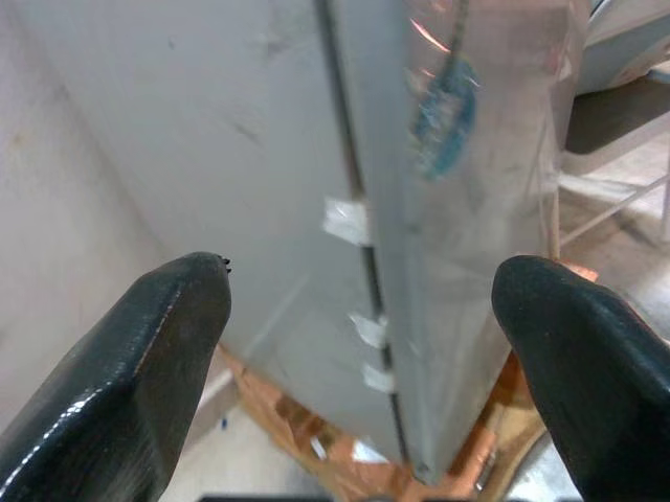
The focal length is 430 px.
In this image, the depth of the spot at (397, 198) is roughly 270 mm.
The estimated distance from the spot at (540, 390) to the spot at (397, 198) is 195 mm.
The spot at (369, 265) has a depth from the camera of 322 mm.
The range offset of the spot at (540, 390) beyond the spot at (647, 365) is 25 mm.
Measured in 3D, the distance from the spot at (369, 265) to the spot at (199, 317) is 245 mm.
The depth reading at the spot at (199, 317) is 81 mm.
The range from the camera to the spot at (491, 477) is 727 mm.
